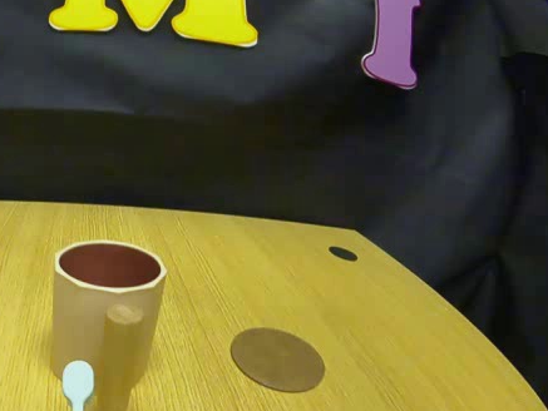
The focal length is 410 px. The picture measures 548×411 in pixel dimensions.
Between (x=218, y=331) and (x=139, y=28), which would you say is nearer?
(x=218, y=331)

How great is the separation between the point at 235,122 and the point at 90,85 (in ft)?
0.779

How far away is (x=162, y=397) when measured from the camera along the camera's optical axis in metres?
0.244

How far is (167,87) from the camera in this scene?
1.992ft

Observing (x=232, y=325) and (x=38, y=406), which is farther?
(x=232, y=325)

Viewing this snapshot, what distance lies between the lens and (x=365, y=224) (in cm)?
82.5

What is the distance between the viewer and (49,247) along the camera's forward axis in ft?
1.349

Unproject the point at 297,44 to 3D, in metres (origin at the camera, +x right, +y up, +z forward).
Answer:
(0.078, 0.328, 0.688)

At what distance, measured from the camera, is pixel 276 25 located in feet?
2.184

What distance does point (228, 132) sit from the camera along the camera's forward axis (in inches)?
26.09

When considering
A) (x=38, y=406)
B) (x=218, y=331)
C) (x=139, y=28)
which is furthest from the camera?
(x=139, y=28)

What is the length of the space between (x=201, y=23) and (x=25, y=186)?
0.428 meters

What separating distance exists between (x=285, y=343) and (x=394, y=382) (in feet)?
0.405

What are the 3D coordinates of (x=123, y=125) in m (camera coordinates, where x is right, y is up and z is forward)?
(-0.219, 0.146, 0.585)

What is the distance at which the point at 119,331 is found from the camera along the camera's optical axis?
0.178 meters

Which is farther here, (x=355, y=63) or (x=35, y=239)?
(x=355, y=63)

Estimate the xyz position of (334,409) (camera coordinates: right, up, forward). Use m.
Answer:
(0.065, -0.175, 0.290)

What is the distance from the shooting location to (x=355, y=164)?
2.598 feet

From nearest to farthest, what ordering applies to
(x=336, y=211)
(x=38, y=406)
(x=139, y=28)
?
(x=38, y=406) → (x=139, y=28) → (x=336, y=211)

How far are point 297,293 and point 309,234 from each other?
0.244 m

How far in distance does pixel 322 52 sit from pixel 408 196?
1.184 feet

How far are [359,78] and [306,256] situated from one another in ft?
1.381

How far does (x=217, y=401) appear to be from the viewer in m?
0.259
